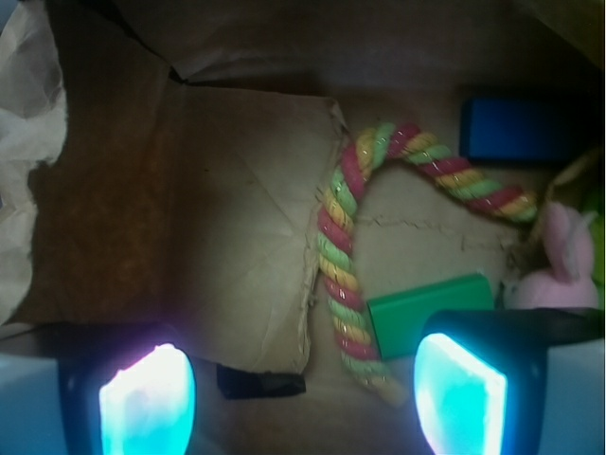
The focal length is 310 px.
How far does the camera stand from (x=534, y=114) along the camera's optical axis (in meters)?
0.149

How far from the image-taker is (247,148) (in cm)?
18.0

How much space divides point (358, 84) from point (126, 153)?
0.422ft

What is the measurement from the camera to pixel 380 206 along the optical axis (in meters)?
0.175

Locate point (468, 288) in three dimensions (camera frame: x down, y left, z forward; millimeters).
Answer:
(29, -92, 157)

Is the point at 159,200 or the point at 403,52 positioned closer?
the point at 403,52

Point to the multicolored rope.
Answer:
(344, 249)

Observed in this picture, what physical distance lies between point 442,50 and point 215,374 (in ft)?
0.685

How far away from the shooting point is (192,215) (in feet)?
0.602

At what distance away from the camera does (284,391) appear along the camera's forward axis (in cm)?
17.1

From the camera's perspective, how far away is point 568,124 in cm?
14.6

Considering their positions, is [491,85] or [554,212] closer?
[554,212]

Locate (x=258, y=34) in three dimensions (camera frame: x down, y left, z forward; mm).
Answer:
(-94, 14, 145)

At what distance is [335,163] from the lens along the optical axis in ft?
0.546

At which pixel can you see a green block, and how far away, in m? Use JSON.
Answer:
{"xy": [402, 320], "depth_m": 0.159}

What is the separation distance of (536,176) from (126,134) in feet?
0.709

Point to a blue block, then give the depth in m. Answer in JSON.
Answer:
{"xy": [516, 128], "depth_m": 0.150}

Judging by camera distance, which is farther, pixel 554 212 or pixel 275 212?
pixel 275 212

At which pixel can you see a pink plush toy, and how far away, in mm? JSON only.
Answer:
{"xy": [558, 261], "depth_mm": 120}

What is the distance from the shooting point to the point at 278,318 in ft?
0.557
